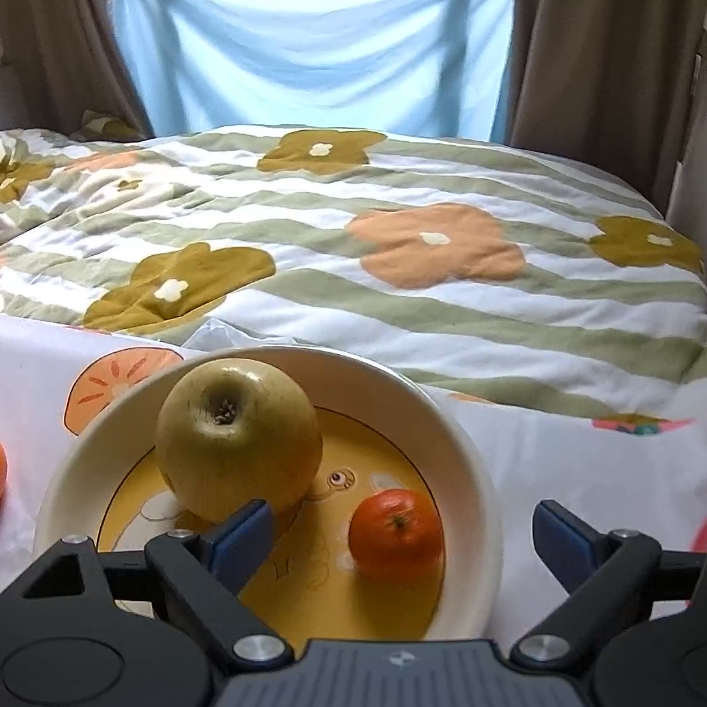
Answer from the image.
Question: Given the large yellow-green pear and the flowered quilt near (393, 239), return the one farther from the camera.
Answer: flowered quilt

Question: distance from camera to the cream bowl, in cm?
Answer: 19.7

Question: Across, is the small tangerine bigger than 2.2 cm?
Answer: Yes.

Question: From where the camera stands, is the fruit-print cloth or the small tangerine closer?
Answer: small tangerine

